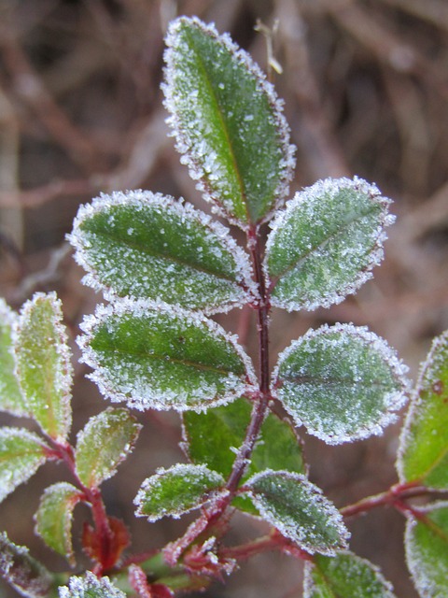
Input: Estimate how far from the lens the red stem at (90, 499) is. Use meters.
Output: 0.119 meters
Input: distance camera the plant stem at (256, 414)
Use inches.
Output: 4.3 inches
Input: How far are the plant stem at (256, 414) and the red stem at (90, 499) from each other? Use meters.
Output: 0.025 meters
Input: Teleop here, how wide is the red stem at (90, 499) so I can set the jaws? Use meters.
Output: 0.002 meters
